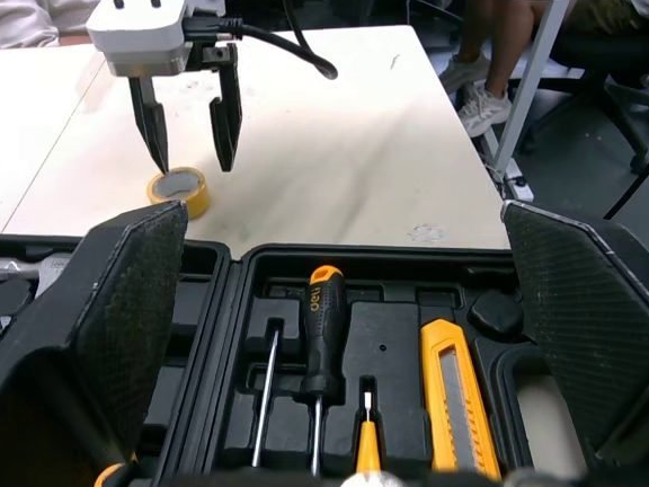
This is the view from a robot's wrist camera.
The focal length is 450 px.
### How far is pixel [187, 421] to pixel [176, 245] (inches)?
5.9

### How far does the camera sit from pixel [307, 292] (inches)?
10.5

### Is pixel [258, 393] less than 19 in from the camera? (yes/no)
yes

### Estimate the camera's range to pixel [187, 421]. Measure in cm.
21.0

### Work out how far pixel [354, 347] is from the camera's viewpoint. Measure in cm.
24.3

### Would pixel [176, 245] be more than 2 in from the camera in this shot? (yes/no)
yes

